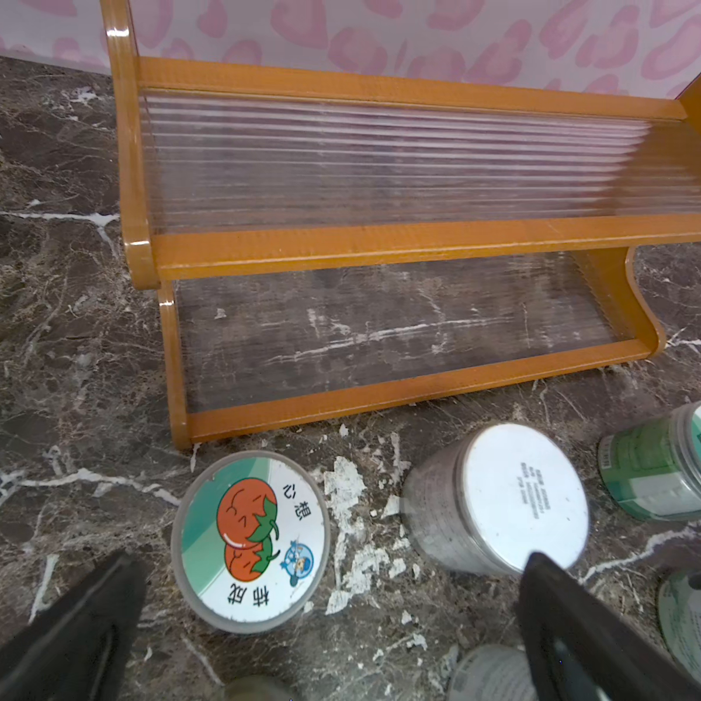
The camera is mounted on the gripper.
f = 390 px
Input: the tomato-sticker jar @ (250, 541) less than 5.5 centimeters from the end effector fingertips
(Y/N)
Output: N
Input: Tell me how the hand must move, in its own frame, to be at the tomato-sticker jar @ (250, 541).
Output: 4.0 centimeters to the left, 8.8 centimeters down, 7.8 centimeters forward
